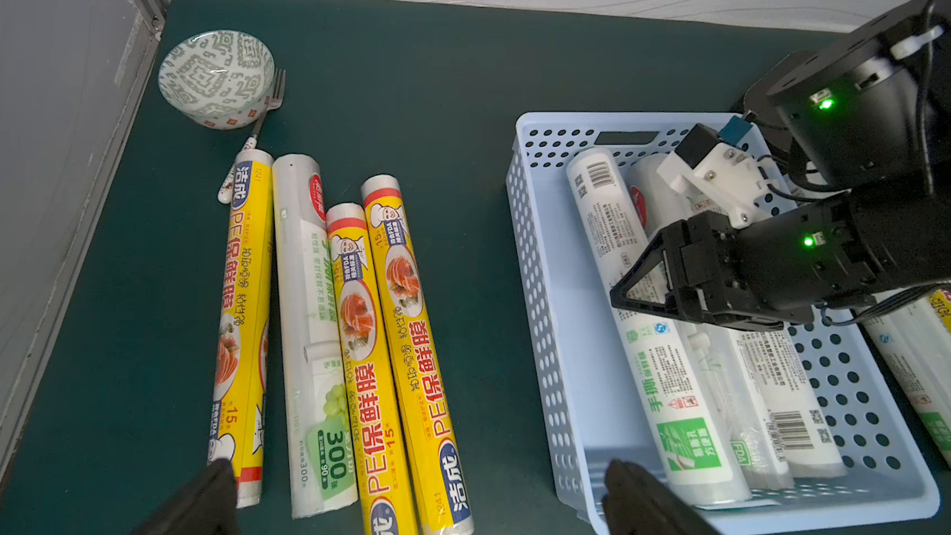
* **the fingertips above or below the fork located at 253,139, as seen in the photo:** Below.
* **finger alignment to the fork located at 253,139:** Left: 20 centimetres; up: 2 centimetres.
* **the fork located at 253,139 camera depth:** 43 centimetres.
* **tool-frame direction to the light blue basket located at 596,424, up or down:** Down.
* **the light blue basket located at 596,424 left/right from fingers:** Right: 15 centimetres.
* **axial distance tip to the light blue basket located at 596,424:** 18 centimetres.
